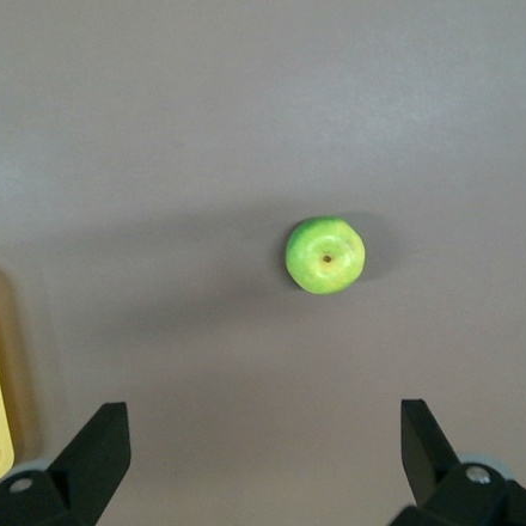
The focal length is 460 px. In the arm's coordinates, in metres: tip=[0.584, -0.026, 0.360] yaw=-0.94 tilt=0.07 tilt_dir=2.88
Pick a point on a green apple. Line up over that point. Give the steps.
Green apple: at (325, 250)
Where the gripper would land: (298, 251)
Offset right in the picture ≈ 0.028 m
Offset up in the picture ≈ 0.002 m
Picture right, in the arm's axes = (cos(yaw), sin(yaw)) = (cos(-0.94), sin(-0.94)) = (0.590, -0.808)
Picture up, in the arm's axes = (-sin(yaw), cos(yaw)) = (0.808, 0.590)
Move = offset right × picture right + offset up × picture up = 0.028 × (0.590, -0.808) + 0.002 × (0.808, 0.590) = (0.018, -0.021) m
New position = tip + move = (0.584, -0.026) + (0.018, -0.021) = (0.602, -0.047) m
Distance to move = √(0.018² + (-0.021)²) = 0.028 m
Lined up to begin with (within 0.02 m)? 0.028 ≥ 0.02, so no
